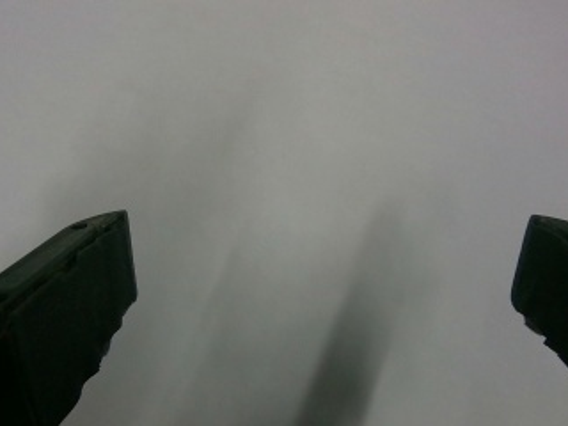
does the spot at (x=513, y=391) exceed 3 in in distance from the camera yes
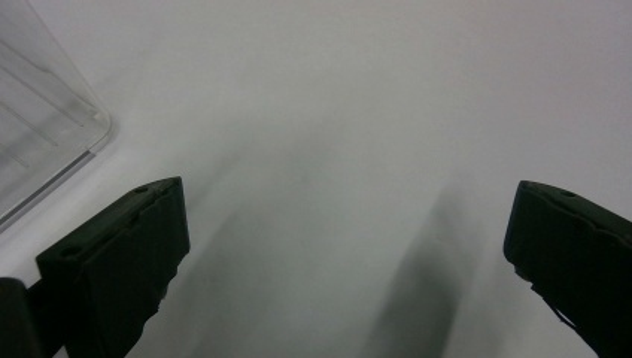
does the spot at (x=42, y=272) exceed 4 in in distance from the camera no
